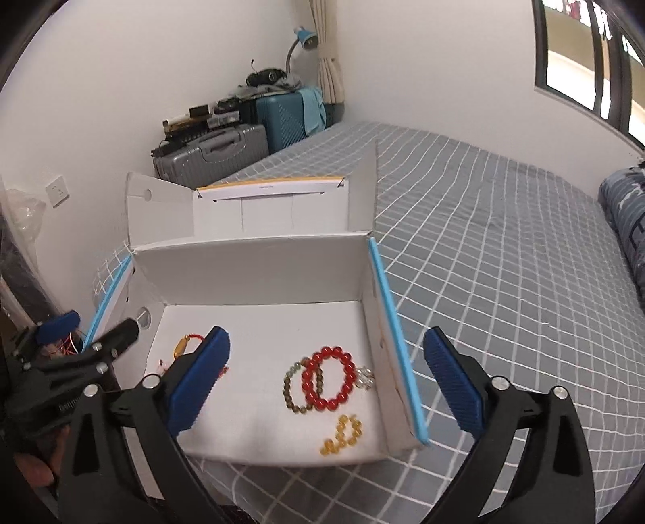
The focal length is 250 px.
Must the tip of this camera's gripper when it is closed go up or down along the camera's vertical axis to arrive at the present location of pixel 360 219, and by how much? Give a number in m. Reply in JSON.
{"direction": "up", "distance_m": 0.101}

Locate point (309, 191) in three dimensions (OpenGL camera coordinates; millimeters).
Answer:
(-42, 147, -501)

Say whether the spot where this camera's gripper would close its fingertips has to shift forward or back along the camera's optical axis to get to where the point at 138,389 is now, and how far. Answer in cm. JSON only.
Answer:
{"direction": "back", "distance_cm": 7.3}

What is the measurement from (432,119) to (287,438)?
126.8 centimetres

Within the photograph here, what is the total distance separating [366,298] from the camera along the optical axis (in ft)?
1.061

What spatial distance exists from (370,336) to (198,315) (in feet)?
0.848

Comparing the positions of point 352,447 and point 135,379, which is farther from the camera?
point 135,379

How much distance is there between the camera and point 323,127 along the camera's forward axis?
114.7cm

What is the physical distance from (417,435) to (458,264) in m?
0.374

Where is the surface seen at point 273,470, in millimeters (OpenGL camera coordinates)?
(-59, -220, -189)

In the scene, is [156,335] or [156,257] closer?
[156,257]

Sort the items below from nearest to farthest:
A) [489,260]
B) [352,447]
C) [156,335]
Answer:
[352,447] < [156,335] < [489,260]

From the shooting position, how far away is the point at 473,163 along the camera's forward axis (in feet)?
2.696

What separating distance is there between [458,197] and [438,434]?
64.6 cm

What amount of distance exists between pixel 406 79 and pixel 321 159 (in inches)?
25.02

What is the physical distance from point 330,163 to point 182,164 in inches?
20.38

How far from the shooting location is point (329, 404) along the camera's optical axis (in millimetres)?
247

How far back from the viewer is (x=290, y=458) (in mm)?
202

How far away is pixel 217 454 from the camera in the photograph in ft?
0.643

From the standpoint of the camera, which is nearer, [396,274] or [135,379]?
[135,379]

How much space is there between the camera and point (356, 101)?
1123mm

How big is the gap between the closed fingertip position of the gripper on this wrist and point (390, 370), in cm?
11.6

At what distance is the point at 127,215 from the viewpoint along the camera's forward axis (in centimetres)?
26.6

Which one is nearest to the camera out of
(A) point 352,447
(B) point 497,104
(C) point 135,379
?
(A) point 352,447

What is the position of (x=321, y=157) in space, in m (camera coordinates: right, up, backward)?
(-0.028, 0.390, -0.868)

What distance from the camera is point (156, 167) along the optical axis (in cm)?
70.4

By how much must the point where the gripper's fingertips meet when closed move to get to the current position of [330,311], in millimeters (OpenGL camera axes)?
(1, -33, -223)
